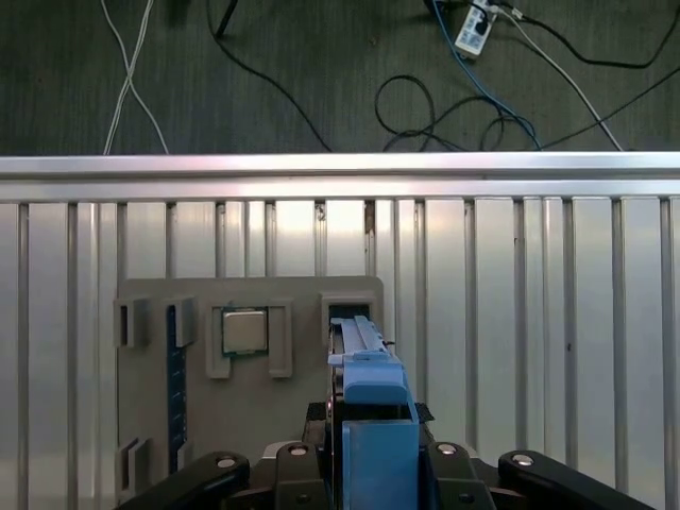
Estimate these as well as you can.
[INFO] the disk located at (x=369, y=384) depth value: 0.127m
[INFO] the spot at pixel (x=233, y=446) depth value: 0.325m
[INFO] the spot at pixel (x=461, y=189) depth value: 0.339m
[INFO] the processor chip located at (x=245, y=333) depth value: 0.319m
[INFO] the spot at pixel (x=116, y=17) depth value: 1.196m
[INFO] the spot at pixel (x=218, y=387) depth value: 0.326m
